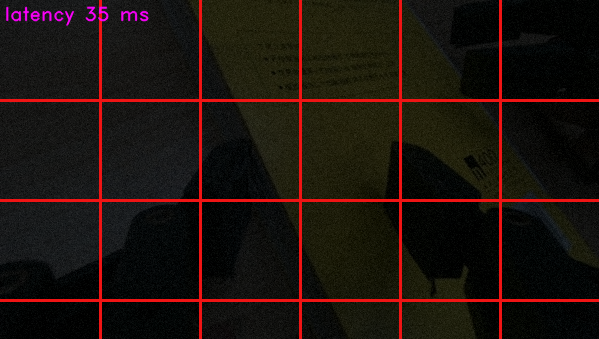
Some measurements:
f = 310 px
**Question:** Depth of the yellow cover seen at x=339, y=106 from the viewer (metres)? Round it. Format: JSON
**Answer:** {"estimate_m": 0.11}

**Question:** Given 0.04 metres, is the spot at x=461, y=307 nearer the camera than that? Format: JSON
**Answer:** {"estimate": false}

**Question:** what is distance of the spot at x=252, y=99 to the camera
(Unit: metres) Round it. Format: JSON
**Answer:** {"estimate_m": 0.10}

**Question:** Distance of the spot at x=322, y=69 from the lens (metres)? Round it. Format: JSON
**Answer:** {"estimate_m": 0.12}

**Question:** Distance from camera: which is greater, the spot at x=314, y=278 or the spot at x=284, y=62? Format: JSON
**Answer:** {"estimate": "spot at x=284, y=62"}

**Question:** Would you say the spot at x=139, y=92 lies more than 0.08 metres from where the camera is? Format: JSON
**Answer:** {"estimate": true}

